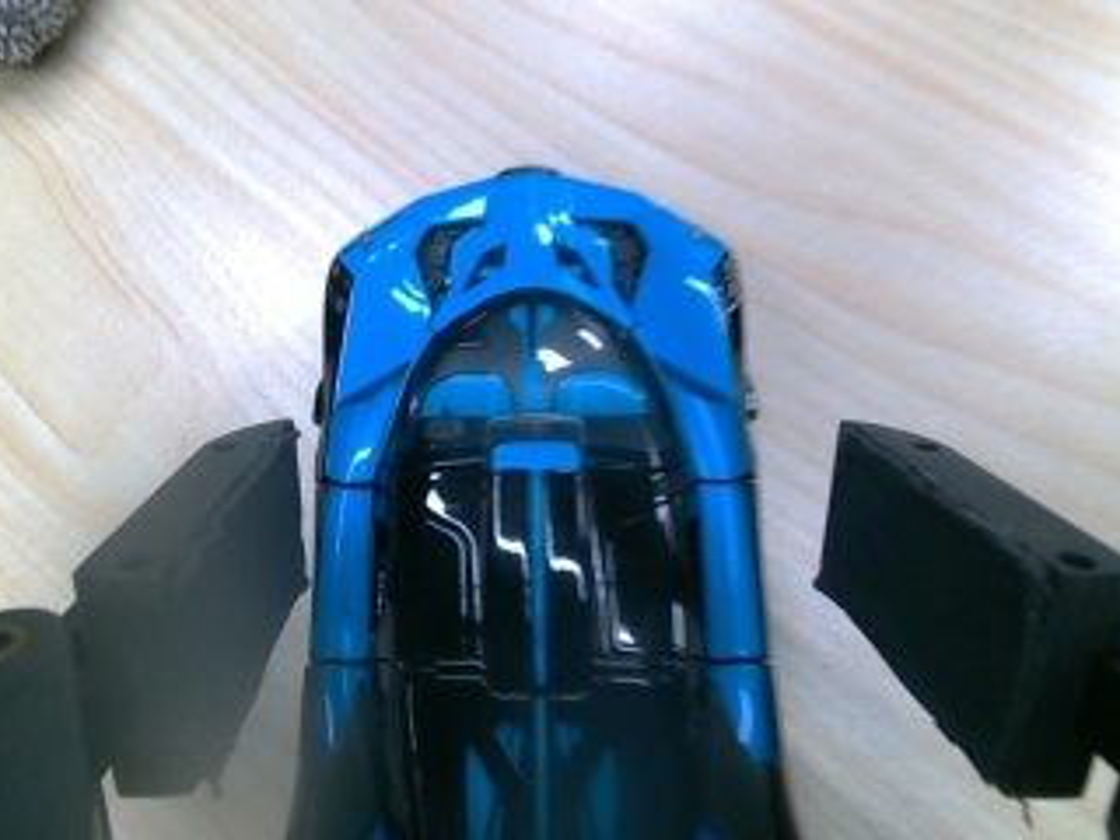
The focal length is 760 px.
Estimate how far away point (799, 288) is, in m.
0.14
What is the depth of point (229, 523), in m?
0.07
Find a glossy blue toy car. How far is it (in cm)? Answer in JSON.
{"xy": [540, 698], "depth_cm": 7.9}
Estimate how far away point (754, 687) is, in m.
0.08
